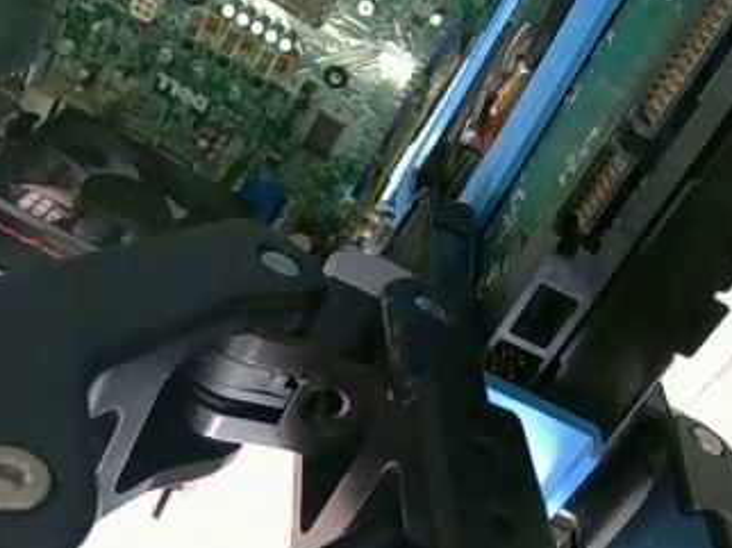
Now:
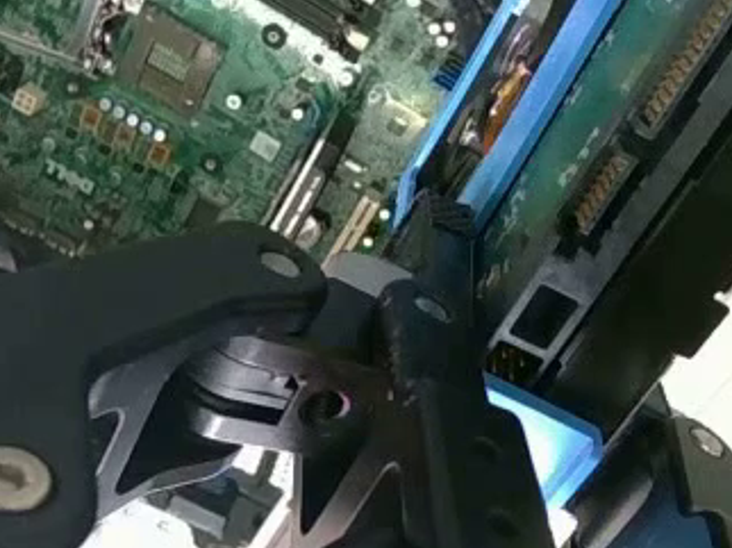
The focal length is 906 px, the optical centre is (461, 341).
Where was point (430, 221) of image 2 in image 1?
on the gripper
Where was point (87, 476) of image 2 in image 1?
on the gripper
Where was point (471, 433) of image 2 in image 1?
on the gripper
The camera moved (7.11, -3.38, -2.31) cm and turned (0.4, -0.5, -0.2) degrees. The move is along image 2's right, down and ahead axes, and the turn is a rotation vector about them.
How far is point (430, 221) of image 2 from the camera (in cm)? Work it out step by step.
Match in image 1: it moves with the camera, so can't triangulate
Depth ~ 14.7 cm
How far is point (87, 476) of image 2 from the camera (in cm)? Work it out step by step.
Match in image 1: it moves with the camera, so can't triangulate
Depth ~ 7.1 cm
